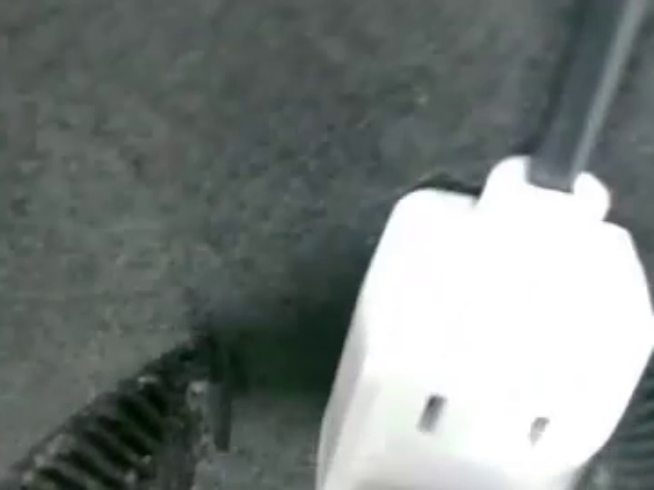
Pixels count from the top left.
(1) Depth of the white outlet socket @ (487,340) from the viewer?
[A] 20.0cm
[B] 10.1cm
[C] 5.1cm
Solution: [B]
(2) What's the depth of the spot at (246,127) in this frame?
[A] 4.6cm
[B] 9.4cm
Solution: [B]
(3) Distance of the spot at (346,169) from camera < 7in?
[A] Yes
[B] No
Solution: [A]
